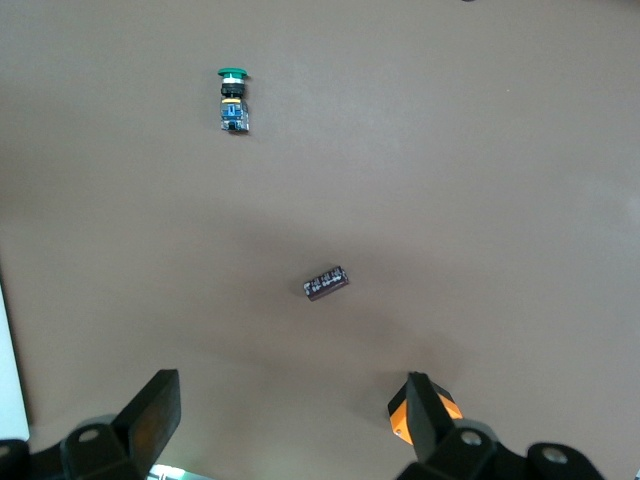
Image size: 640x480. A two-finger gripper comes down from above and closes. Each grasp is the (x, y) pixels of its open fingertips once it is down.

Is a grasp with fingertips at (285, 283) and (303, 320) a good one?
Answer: No

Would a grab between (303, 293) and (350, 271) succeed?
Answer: Yes

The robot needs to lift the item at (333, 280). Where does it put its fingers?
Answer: [[319, 268], [333, 296]]

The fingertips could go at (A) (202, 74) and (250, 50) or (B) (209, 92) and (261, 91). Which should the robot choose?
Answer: B

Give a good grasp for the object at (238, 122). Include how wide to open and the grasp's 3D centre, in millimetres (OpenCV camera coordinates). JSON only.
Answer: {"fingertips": [[218, 102], [254, 101]], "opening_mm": 50, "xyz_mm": [-117, -191, 526]}

